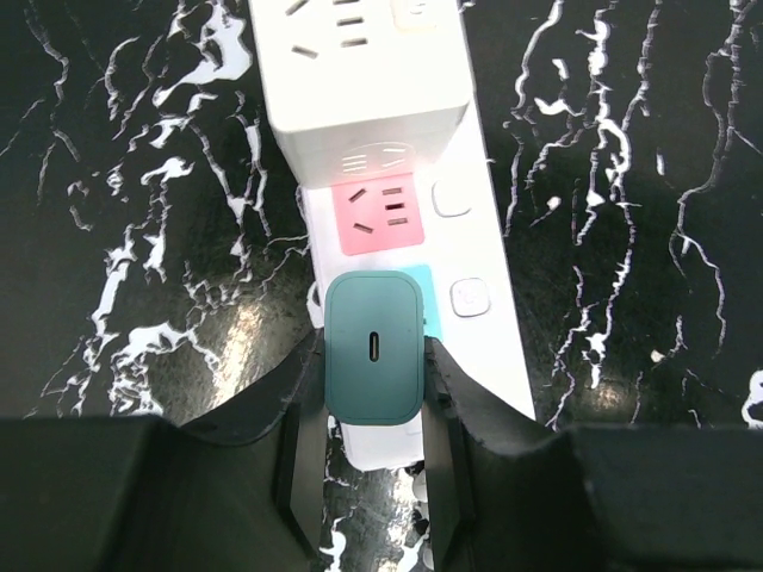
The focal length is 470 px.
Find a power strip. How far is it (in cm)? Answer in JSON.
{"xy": [484, 358], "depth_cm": 19.1}
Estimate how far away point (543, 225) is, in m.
0.224
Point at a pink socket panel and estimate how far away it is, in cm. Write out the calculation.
Position in the image: (379, 217)
Endpoints: (337, 221), (418, 207)
Size in pixels = sqrt((418 - 337)**2 + (221 - 207)**2) = 82 px
True size ~ 3.3 cm
Distance from the camera = focal length * true size / size in pixels = 470 * 3.3 / 82 = 18.9 cm
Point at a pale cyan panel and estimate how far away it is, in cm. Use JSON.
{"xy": [433, 311], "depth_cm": 17.9}
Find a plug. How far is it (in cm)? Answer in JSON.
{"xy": [376, 346], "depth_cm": 12.9}
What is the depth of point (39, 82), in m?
0.210
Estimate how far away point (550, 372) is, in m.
0.221
